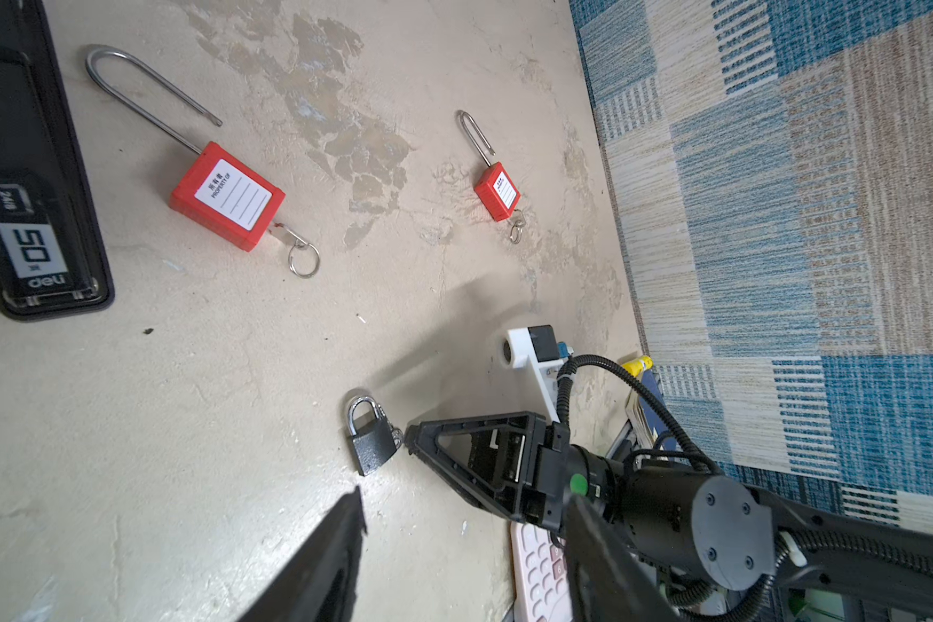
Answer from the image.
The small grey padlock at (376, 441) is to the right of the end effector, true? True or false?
False.
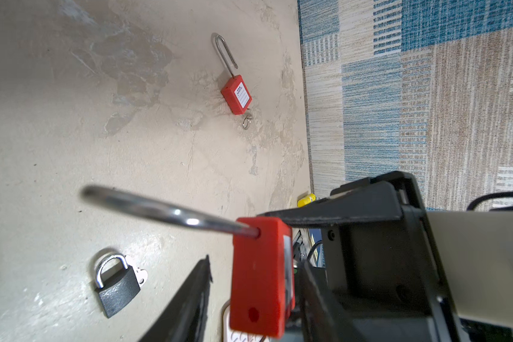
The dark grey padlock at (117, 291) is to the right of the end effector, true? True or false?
False.
